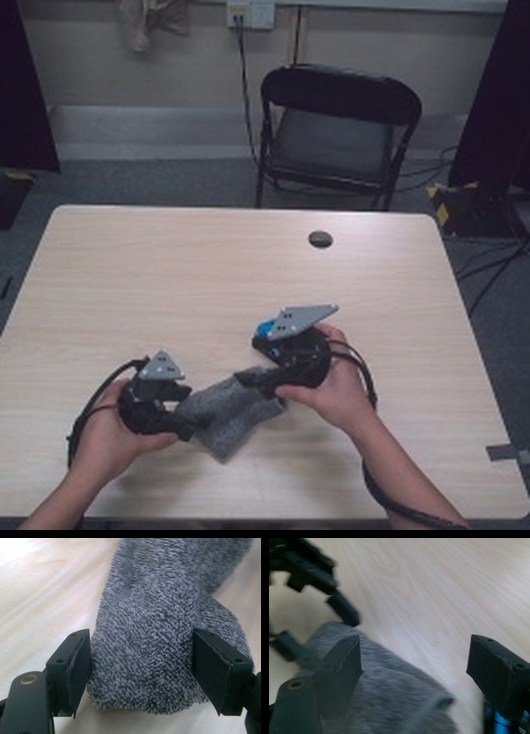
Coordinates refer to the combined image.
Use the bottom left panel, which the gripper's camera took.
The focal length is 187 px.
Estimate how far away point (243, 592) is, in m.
0.179
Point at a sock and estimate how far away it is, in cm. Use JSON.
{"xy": [164, 626], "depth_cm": 8.3}
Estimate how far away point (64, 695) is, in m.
0.067
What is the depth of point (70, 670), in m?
0.067
